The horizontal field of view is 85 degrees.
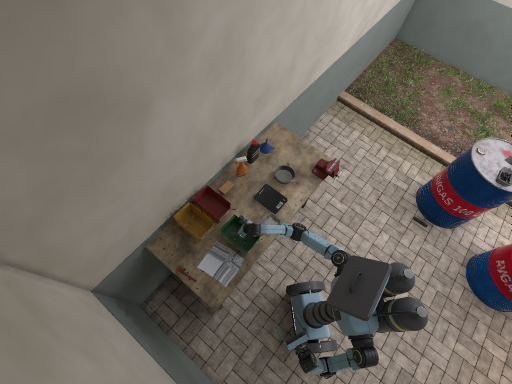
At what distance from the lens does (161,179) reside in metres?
1.599

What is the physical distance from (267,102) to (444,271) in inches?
99.01

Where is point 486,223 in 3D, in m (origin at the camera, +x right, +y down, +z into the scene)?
(2.626, 0.359, 3.178)

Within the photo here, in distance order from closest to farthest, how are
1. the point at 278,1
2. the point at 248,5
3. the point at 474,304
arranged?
the point at 248,5 < the point at 278,1 < the point at 474,304

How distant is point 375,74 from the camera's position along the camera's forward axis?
13.709 feet

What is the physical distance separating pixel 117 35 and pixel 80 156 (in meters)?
0.460

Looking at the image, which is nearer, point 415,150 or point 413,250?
point 413,250

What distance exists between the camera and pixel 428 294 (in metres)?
2.771

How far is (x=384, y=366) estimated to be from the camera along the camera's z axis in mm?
2459

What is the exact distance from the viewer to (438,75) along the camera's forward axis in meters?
4.279

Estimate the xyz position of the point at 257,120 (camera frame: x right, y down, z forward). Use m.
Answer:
(0.012, -0.559, 2.182)

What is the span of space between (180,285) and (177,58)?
2.129m

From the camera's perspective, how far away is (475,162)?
2473 millimetres

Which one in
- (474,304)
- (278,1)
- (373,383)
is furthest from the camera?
(474,304)

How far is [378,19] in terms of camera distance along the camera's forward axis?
3.203 metres

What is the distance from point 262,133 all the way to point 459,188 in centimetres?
194.4

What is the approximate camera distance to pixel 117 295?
2.048m

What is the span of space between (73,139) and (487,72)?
5.440 metres

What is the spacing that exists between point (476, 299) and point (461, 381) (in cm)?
78.5

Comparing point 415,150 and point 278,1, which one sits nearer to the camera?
point 278,1

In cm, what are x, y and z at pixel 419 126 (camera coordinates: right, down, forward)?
(220.6, -88.4, 376.2)

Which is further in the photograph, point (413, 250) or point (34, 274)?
point (413, 250)

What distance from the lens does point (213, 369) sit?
2371 millimetres
